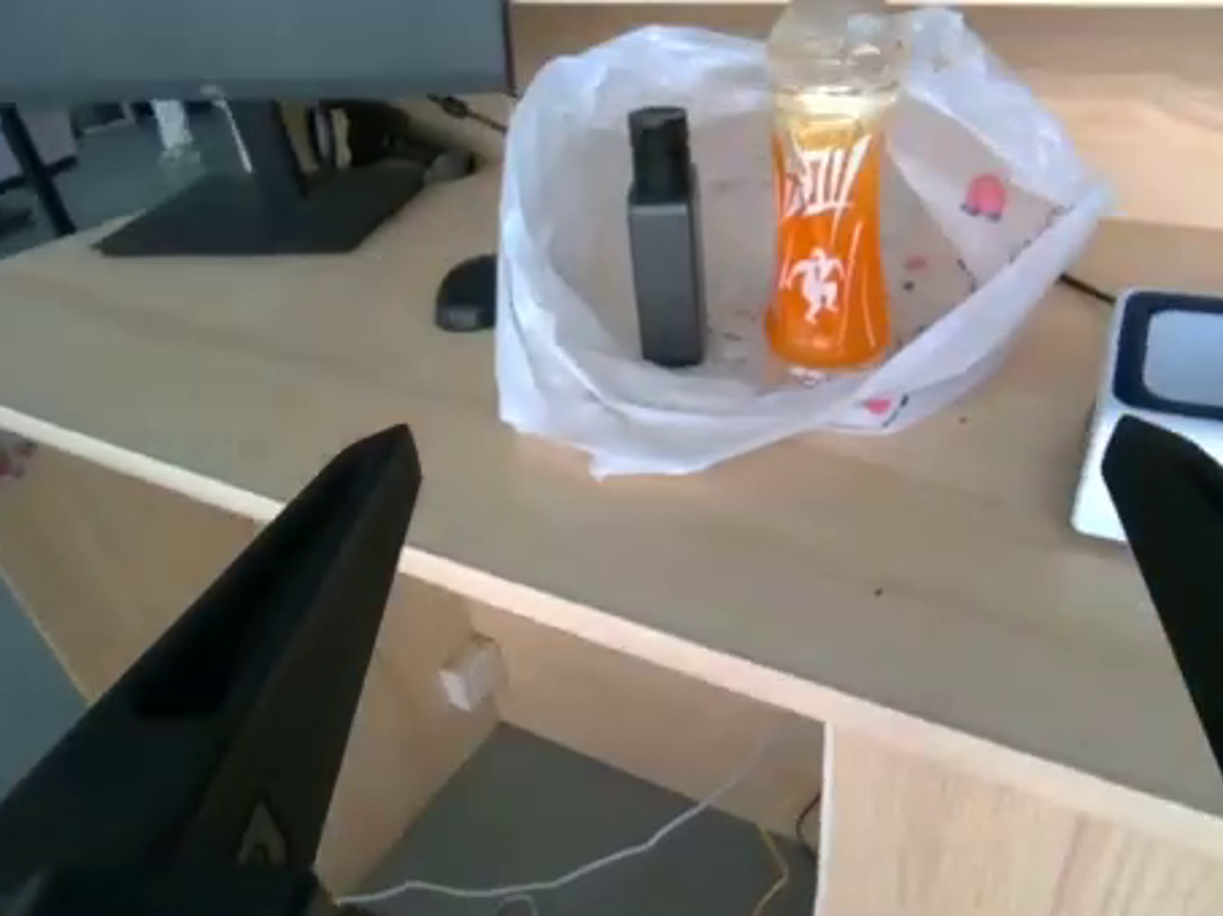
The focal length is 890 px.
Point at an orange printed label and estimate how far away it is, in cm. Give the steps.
Location: (830, 333)
Edges: (778, 245), (878, 245)
Size in the image = 878 - 778 = 100 px
True size ~ 5.2 cm
Depth = focal length * true size / size in the image = 890 * 5.2 / 100 = 46.3 cm
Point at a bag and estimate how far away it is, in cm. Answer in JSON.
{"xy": [992, 198], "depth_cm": 54.3}
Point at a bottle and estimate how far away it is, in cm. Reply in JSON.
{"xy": [835, 55], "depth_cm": 40.0}
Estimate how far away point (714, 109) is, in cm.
56.5
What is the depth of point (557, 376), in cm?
46.1
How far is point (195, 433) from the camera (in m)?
0.530
